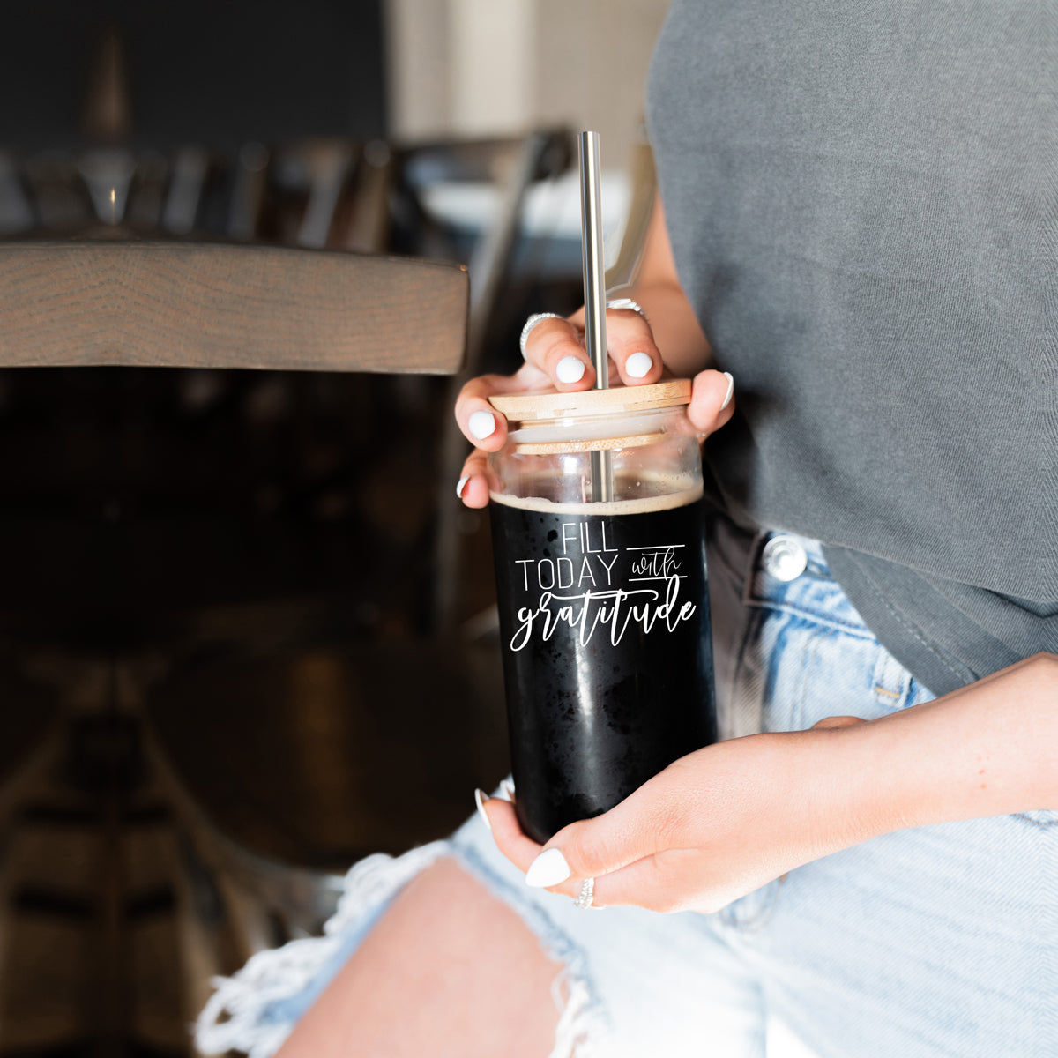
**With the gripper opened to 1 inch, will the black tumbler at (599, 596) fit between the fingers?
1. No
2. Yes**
1

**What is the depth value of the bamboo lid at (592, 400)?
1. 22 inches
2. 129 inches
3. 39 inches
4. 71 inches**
1

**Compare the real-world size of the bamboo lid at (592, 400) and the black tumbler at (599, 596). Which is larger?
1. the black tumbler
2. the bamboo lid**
1

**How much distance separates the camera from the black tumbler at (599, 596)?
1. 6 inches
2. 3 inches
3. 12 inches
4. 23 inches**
4

